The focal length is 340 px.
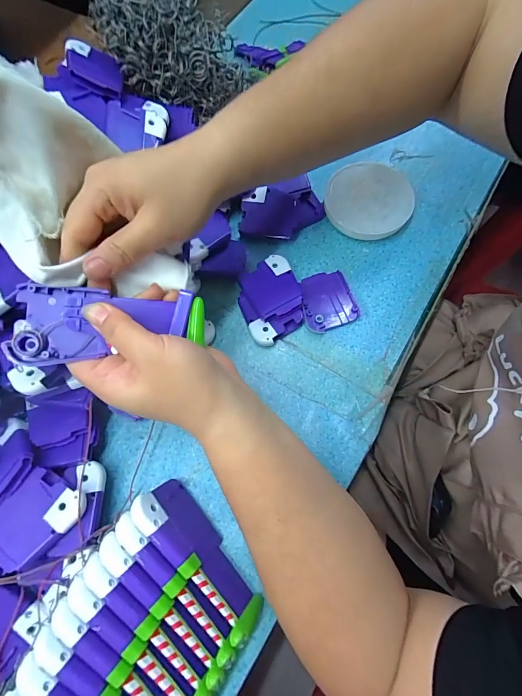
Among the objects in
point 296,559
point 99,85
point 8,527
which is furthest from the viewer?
point 99,85

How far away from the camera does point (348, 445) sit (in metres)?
0.296

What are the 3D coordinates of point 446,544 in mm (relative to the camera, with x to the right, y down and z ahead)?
(205, 217, 372)

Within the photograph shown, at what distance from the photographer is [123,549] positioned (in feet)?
0.767

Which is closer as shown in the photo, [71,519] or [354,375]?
[71,519]

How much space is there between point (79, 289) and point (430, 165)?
0.399m

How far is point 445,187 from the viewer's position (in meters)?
0.379

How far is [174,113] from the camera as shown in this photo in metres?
0.342

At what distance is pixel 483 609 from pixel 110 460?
0.976 feet

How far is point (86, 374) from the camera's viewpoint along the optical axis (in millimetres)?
218

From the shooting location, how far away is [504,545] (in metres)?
0.230

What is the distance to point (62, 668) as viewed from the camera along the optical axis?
0.703 feet

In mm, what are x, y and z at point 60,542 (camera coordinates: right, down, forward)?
(-147, 144, 247)

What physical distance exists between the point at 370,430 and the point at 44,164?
12.13 inches

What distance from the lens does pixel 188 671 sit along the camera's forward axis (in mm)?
221

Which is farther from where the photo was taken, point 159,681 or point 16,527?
point 16,527

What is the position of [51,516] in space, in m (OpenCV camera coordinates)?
(-0.152, 0.122, 0.244)

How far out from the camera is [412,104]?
0.253 meters

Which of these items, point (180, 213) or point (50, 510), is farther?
point (50, 510)

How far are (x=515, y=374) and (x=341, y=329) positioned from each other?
0.143m

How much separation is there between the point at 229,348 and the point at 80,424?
0.141 metres

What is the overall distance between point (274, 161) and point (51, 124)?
0.138 metres

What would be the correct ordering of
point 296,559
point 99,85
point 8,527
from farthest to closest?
point 99,85, point 8,527, point 296,559
